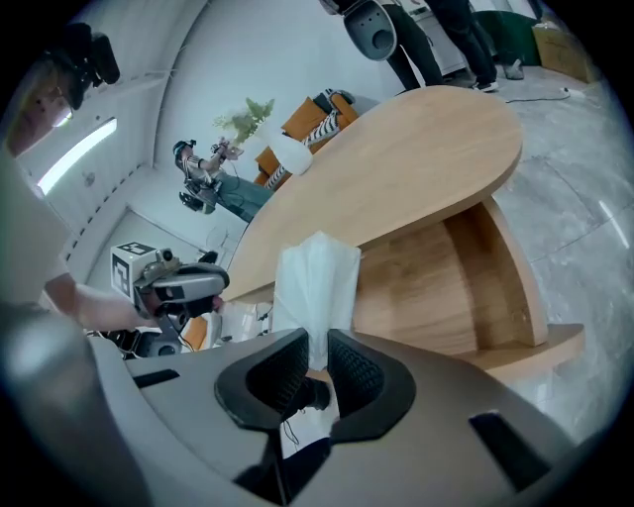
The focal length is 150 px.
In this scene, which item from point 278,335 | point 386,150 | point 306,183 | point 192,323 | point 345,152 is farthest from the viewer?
point 192,323

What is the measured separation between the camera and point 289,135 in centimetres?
159.4

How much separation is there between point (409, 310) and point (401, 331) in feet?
0.10

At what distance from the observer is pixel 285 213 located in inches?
15.37

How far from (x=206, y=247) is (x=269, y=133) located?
299.2 cm

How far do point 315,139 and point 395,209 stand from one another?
5.256ft

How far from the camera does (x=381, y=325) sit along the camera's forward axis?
20.7 cm

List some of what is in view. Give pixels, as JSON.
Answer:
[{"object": "packet", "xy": [315, 288]}]

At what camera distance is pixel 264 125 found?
345mm

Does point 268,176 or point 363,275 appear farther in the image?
point 268,176

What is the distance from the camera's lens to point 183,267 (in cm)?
18.5

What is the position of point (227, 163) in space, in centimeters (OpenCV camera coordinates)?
(-153.9, -158.0, 204.5)

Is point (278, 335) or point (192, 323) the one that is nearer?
point (278, 335)

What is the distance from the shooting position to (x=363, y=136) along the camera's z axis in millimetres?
282

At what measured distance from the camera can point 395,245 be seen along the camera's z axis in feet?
0.79

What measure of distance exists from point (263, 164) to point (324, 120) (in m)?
1.11

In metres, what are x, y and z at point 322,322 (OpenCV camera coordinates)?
(0.002, 0.047, 0.103)

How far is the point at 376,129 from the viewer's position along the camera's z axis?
0.826 feet
